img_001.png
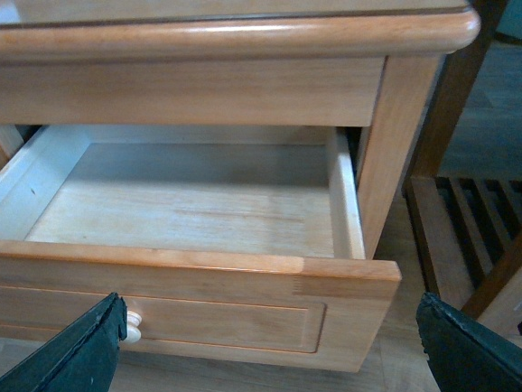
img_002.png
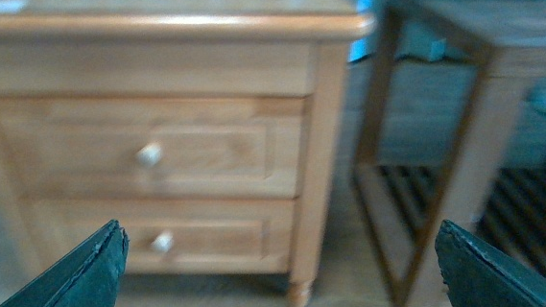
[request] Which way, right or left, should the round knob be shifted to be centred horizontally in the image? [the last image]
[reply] right
